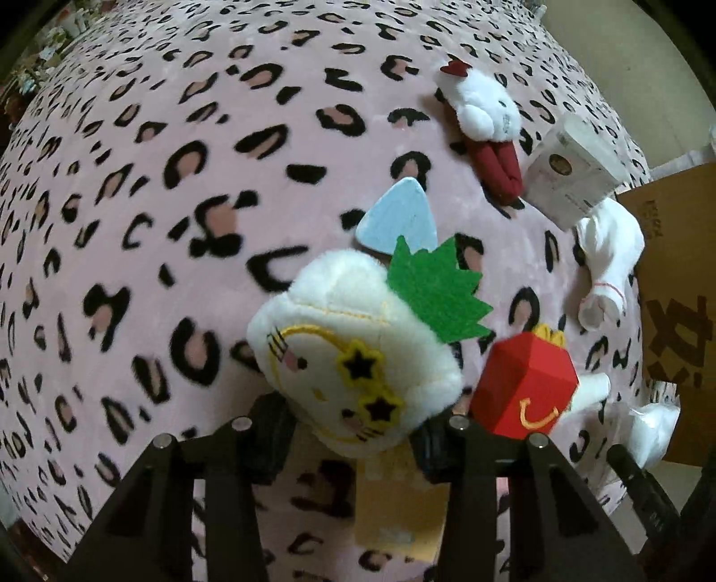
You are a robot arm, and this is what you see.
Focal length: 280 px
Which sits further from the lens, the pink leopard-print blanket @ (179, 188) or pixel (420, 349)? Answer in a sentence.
Of the two, pixel (420, 349) and the pink leopard-print blanket @ (179, 188), the farther is the pink leopard-print blanket @ (179, 188).
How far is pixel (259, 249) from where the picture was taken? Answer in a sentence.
Looking through the camera, pixel (259, 249) is about 15.1 centimetres away.
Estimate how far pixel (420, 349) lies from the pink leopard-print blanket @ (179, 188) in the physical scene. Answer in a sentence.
From the pink leopard-print blanket @ (179, 188) to pixel (420, 349) it is 17.5 centimetres.
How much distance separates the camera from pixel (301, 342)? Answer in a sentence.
The estimated depth of pixel (301, 342) from the camera is 8.0 centimetres.
